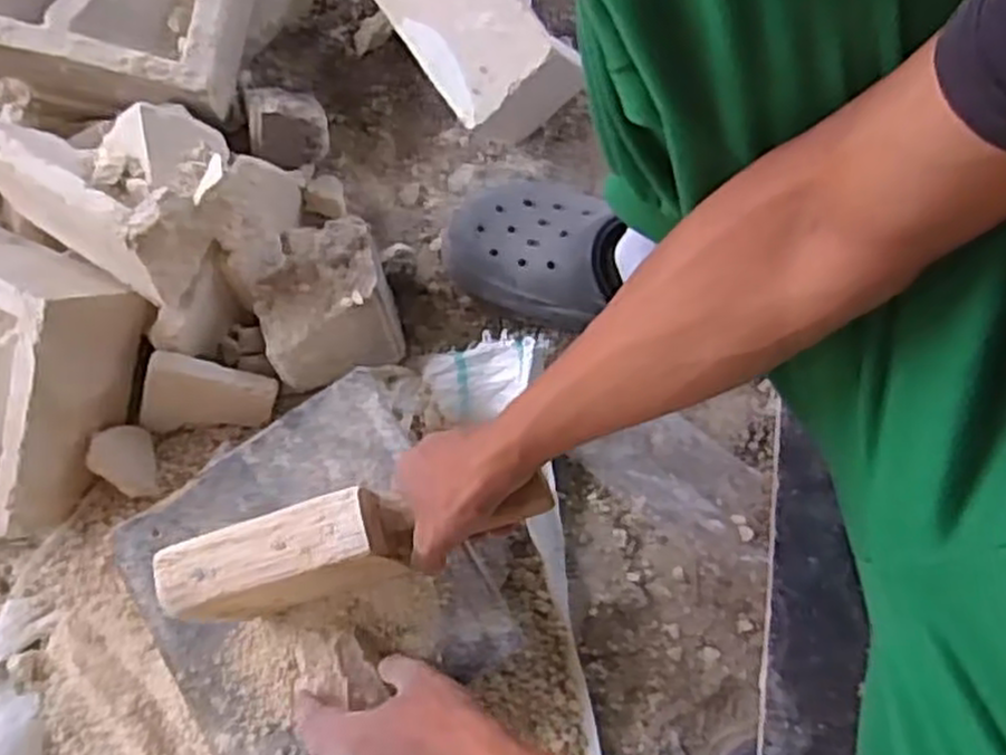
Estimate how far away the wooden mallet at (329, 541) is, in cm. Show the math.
Edges: (159, 606), (543, 478)
Actual size ~ 26.7 cm
Size in pixels = sqrt((543 - 159)**2 + (606 - 478)**2) = 405 px
Focal length ~ 840 px
Depth = focal length * actual size / size in pixels = 840 * 26.7 / 405 = 55.4 cm
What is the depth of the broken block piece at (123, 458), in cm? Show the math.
Edges: (129, 424), (129, 499)
Actual size ~ 6.2 cm
Size in pixels = 499 - 424 = 75 px
Depth = focal length * actual size / size in pixels = 840 * 6.2 / 75 = 69.4 cm
